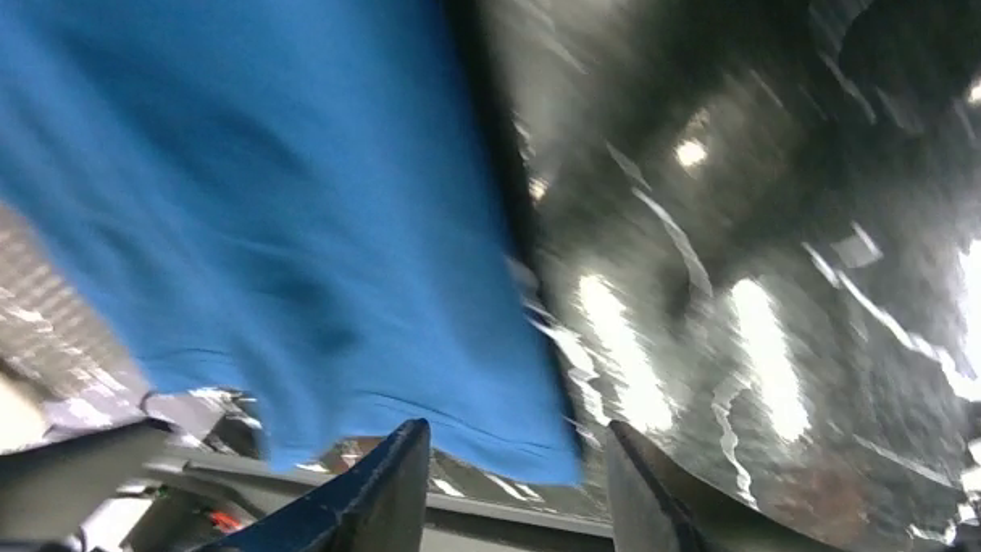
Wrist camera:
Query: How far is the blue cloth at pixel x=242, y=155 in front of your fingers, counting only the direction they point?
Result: 4.9 centimetres
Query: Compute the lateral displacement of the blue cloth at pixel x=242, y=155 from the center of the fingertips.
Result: left by 6.4 centimetres
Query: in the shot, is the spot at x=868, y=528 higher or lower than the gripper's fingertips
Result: lower
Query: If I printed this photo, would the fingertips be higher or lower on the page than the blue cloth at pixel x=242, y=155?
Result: lower
